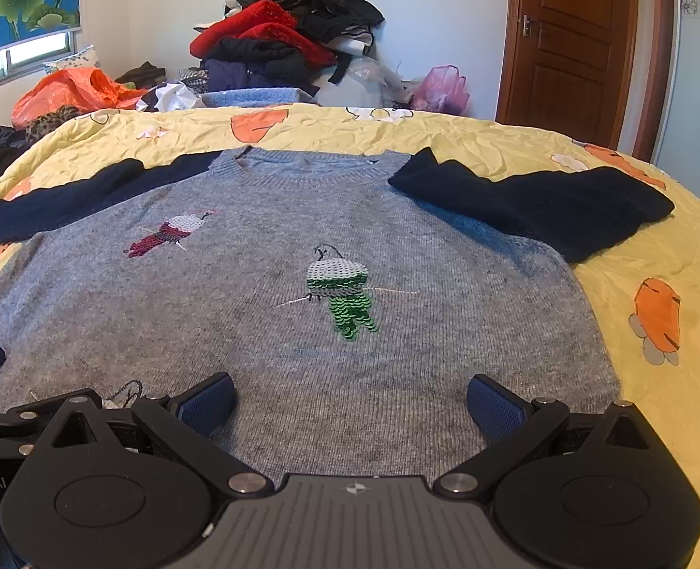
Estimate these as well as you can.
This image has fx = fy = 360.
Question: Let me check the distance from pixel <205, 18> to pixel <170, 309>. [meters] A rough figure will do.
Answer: 2.57m

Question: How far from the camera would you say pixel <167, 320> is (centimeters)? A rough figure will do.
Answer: 17cm

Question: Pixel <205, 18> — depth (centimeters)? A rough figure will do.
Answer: 178cm

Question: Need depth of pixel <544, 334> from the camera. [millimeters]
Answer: 159mm

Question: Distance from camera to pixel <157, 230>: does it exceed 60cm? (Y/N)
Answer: N

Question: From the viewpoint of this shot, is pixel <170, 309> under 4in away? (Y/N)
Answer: N

